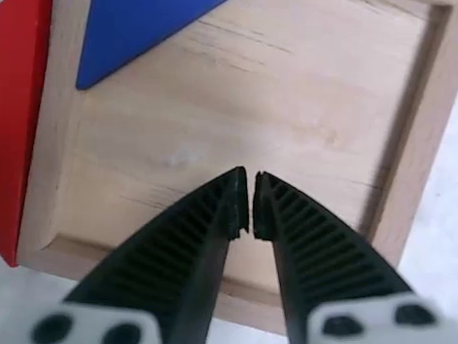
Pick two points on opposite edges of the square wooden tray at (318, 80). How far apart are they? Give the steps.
Actual size ≈ 12.4 cm
Edge pixels: (46, 72), (433, 158)
Size in pixels = √((433 − 46)² + (158 − 72)²) = 396 px
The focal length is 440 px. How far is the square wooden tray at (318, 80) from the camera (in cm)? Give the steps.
Depth = focal length × actual size / size in pixels = 440 × 12.4 / 396 = 13.8 cm
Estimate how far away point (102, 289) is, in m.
0.084
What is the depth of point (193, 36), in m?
0.135
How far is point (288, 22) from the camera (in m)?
0.133
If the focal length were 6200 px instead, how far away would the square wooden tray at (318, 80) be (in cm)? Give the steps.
Depth = focal length × actual size / size in pixels = 6200 × 12.4 / 396 = 194.1 cm
